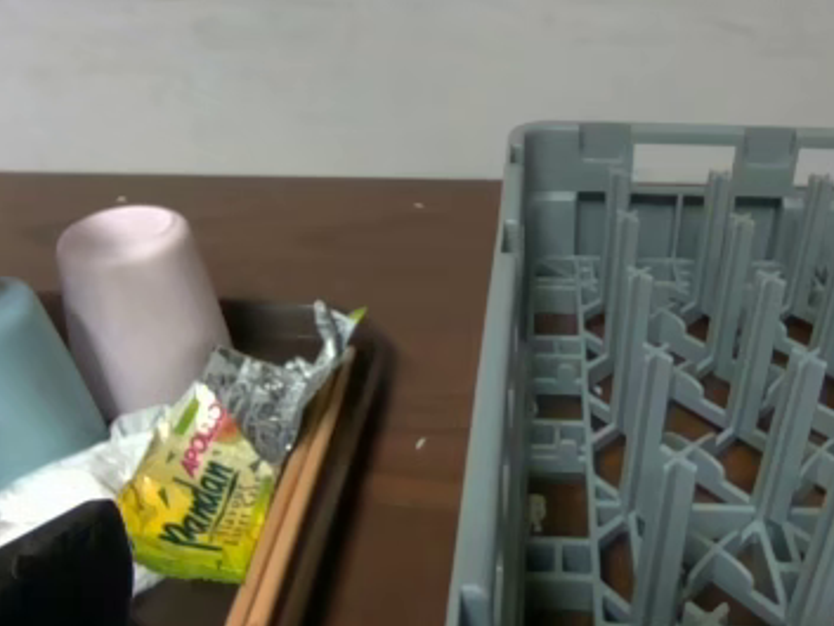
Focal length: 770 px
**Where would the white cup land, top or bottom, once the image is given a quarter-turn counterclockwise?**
bottom

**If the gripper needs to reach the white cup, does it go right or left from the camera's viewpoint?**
left

